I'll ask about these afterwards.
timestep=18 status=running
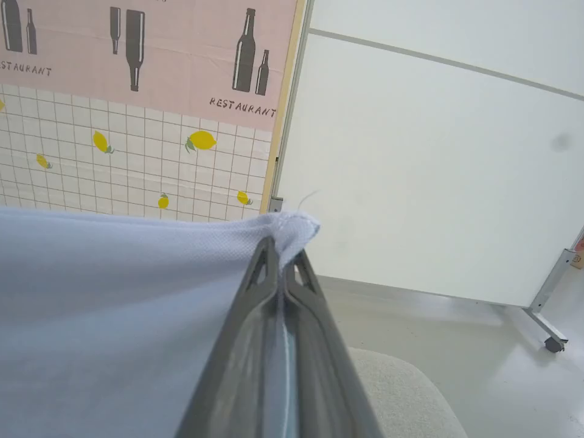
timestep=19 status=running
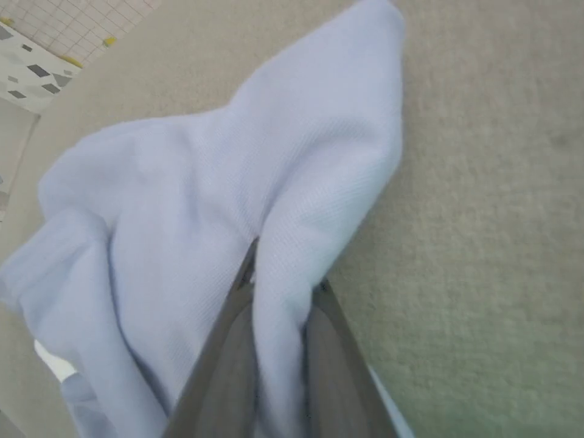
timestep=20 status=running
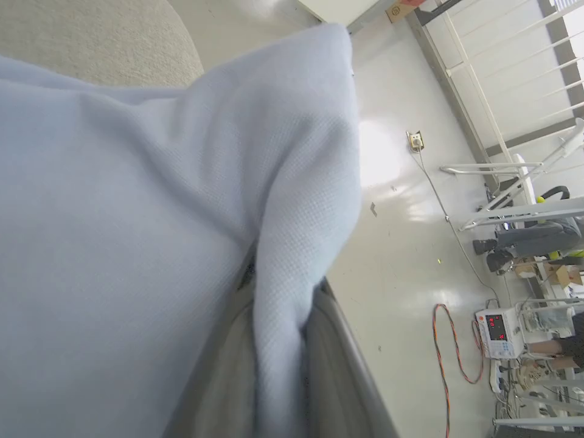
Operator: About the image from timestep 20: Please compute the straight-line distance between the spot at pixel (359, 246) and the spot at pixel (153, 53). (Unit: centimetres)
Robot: 99.1
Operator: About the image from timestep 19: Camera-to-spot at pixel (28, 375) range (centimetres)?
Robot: 22.6
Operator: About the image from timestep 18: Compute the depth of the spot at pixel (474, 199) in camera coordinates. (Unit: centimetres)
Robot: 105.4
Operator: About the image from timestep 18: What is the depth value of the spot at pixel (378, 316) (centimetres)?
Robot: 118.4
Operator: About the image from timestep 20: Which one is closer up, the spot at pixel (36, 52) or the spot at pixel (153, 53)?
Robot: spot at pixel (36, 52)
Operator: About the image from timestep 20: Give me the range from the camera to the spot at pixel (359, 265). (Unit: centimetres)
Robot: 109.2
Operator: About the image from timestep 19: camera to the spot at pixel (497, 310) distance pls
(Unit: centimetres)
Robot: 9.0
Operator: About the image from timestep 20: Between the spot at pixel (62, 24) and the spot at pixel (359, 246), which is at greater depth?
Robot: spot at pixel (359, 246)
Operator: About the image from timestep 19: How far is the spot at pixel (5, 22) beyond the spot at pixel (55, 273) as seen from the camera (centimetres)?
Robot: 69.3
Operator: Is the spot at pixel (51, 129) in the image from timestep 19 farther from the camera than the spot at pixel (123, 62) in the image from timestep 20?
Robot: Yes.
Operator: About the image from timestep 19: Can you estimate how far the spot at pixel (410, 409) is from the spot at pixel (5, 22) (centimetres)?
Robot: 139.4
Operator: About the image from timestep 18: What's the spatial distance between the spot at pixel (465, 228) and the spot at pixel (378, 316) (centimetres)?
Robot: 44.8
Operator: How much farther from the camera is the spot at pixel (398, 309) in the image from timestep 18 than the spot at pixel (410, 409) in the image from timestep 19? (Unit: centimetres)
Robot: 115.3
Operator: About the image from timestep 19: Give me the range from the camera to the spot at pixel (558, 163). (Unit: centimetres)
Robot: 9.0
